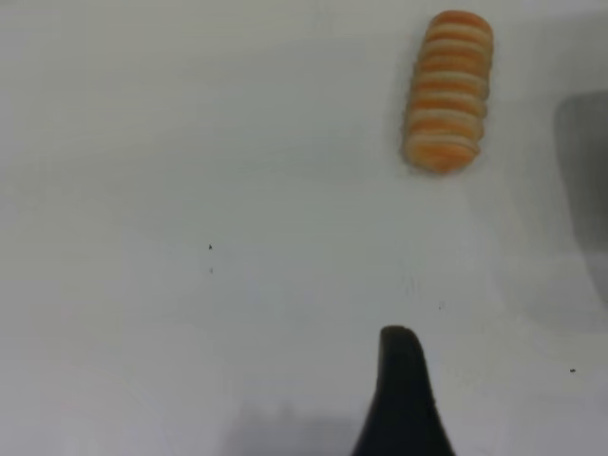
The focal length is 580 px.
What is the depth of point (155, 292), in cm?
47.1
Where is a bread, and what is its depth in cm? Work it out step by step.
Pixel: (448, 94)
Edges: (412, 86), (486, 97)
Size in the image = sqrt((486 - 412)^2 + (97 - 86)^2) = 75 px
True size ≈ 6.1 cm
Distance = focal length * true size / size in the image = 580 * 6.1 / 75 = 47.2 cm
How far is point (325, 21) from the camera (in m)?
0.544
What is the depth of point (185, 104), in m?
0.523
